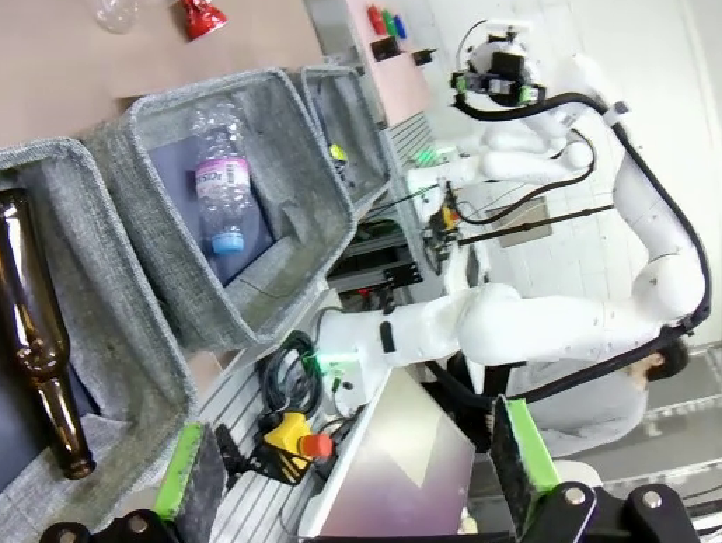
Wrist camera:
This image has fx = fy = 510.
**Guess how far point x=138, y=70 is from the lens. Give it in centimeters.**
46.3

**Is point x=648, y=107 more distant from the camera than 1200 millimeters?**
yes

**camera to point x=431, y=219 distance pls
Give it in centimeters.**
209.2

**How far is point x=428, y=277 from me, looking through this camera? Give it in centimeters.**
203.6

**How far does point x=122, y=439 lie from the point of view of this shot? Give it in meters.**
0.345

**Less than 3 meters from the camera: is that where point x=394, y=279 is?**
yes

